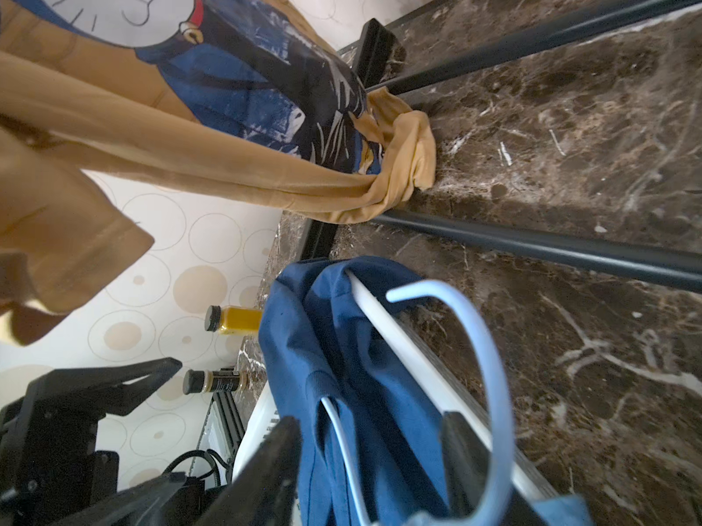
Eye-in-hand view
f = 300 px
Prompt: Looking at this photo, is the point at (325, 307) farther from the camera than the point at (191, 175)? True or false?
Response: True.

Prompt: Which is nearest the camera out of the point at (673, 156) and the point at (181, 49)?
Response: point at (673, 156)

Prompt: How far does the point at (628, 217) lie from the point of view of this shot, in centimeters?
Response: 18

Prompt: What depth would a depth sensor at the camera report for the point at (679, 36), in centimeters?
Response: 18

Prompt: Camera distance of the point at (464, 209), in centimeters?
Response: 29

